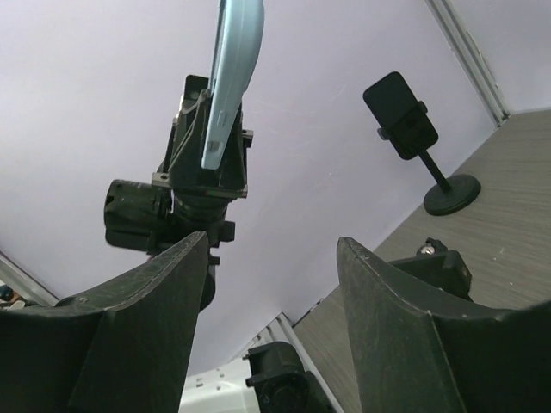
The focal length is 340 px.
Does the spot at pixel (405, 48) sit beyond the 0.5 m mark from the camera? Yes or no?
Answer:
Yes
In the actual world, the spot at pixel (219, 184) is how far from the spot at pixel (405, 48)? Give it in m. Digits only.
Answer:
0.686
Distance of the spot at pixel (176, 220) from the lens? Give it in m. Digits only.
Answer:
0.352
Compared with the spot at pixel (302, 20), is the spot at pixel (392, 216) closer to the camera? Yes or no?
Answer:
No
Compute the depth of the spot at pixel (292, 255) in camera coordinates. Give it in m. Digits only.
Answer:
0.767
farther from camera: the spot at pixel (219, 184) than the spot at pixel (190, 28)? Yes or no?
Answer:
No
